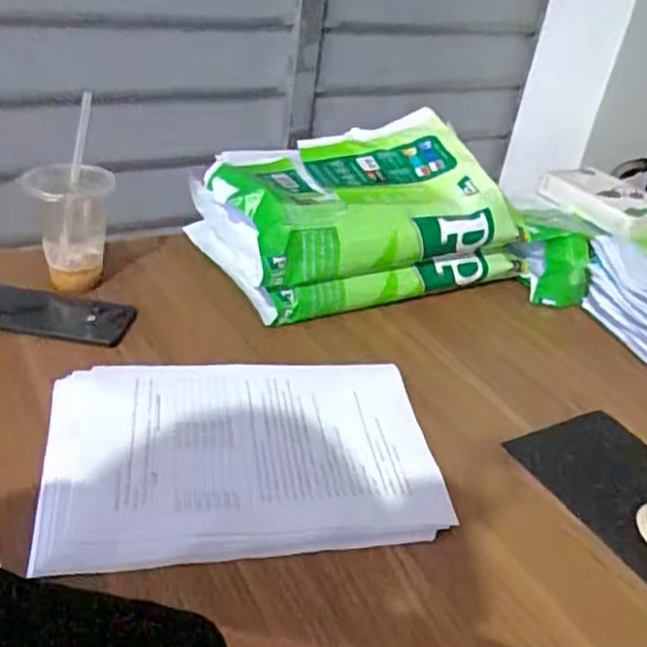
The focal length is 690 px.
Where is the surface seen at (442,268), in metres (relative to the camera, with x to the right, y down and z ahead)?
(0.142, -0.066, 0.817)

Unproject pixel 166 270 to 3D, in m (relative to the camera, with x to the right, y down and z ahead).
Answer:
(-0.185, -0.063, 0.810)

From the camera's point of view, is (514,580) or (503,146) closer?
(514,580)

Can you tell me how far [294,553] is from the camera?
50.2 cm

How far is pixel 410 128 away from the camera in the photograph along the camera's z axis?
87.4 cm

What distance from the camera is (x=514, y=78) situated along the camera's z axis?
73.82 inches

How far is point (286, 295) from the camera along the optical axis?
2.381 feet

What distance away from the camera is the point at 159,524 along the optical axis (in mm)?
500

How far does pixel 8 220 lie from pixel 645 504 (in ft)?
3.440

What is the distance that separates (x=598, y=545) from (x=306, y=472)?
0.780 feet

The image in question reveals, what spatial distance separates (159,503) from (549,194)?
2.657 feet

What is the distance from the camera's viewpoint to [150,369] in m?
0.641

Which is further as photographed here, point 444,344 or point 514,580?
point 444,344

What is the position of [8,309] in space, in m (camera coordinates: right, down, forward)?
(-0.345, -0.015, 0.755)

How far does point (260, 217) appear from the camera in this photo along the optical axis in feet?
2.263

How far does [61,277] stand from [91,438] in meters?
0.245

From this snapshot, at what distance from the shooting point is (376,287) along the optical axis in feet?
2.593

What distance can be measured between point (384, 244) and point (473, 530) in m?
0.349

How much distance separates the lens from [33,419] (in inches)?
26.64

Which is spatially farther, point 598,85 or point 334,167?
point 598,85

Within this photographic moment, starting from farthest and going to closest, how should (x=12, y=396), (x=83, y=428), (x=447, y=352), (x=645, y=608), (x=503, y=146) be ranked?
(x=503, y=146) > (x=447, y=352) > (x=12, y=396) > (x=83, y=428) > (x=645, y=608)

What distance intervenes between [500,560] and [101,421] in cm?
34.2

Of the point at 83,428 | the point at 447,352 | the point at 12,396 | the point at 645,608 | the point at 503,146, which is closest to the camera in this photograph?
the point at 645,608
